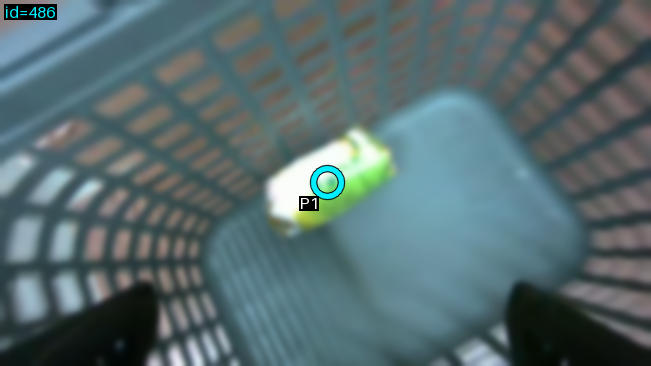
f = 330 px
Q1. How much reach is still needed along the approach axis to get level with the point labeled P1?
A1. 206mm from the fingertips.

